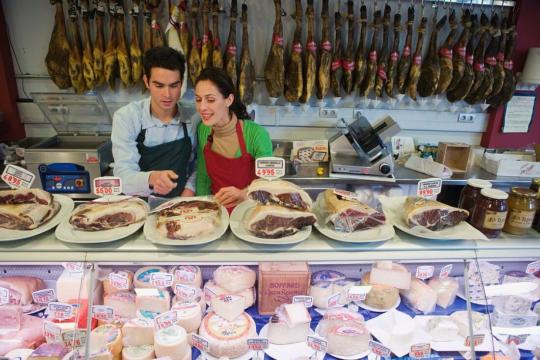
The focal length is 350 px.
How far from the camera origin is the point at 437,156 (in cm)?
436

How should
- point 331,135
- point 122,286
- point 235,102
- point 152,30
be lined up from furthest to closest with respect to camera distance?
point 331,135 → point 152,30 → point 235,102 → point 122,286

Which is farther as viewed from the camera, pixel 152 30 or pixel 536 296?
pixel 152 30

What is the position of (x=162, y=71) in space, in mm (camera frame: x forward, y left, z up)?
(2344, 727, 735)

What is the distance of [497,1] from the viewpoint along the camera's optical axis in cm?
418

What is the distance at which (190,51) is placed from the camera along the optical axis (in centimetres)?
400

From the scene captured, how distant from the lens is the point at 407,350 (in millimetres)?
1740

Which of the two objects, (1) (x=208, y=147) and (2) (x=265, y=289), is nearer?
(2) (x=265, y=289)

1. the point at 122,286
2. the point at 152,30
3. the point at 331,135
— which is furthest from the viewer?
the point at 331,135

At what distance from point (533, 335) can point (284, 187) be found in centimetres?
158

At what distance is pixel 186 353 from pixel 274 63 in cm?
329

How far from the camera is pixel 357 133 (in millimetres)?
3959

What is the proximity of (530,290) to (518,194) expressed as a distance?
0.67 metres

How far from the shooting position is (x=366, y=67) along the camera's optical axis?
4.15 metres

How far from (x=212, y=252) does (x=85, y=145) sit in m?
3.15

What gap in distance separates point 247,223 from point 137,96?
352 centimetres

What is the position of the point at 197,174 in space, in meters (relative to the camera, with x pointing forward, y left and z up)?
(2.84, 0.59, 0.04)

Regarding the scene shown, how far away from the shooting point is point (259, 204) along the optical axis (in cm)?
154

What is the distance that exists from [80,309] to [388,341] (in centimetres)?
151

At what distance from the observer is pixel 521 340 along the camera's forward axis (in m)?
1.82

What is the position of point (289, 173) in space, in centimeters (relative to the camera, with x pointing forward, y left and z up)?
(402, -23, 8)

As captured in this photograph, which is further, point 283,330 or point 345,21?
point 345,21

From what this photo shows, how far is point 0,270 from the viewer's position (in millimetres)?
1714
